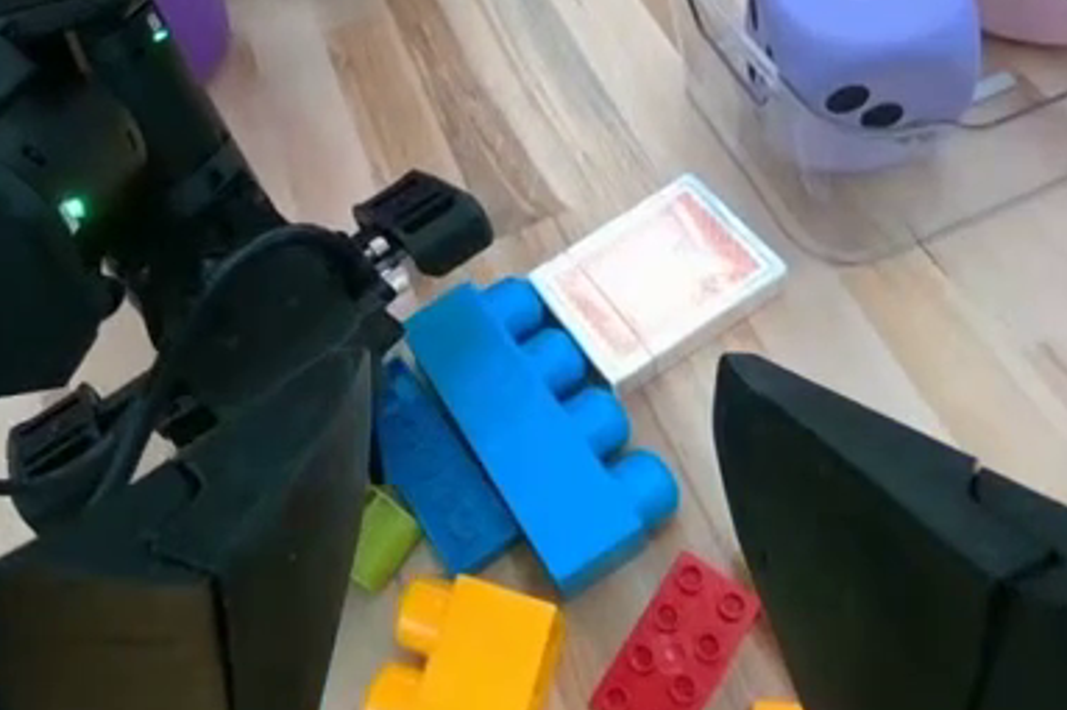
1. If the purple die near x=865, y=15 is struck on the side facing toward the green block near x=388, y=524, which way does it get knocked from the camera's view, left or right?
right
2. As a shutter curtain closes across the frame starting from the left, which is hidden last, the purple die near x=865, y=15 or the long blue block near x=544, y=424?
the purple die
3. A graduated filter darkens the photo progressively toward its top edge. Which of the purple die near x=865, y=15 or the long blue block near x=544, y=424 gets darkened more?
the purple die
